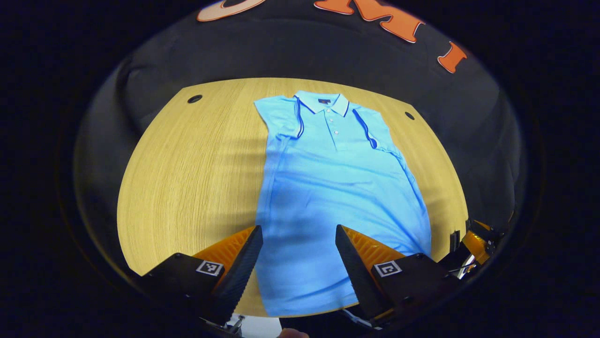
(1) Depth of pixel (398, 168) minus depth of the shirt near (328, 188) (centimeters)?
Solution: Depth-wise, pixel (398, 168) exceeds the shirt near (328, 188) by 4.8 centimeters.
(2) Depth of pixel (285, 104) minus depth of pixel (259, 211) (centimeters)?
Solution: Depth-wise, pixel (285, 104) exceeds pixel (259, 211) by 14.9 centimeters.
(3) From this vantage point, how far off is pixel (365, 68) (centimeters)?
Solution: Pixel (365, 68) lies at roughly 39.6 centimeters from the camera.
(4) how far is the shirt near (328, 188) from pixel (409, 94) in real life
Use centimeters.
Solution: Straight-line distance, pixel (409, 94) to the shirt near (328, 188): 71.7 centimeters.
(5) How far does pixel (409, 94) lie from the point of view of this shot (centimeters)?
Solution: From where the picture was taken, pixel (409, 94) is about 48.8 centimeters away.
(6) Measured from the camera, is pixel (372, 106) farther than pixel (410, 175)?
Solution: yes
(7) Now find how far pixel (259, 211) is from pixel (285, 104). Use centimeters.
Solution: A string stretched from pixel (285, 104) to pixel (259, 211) would measure 32.2 centimeters.
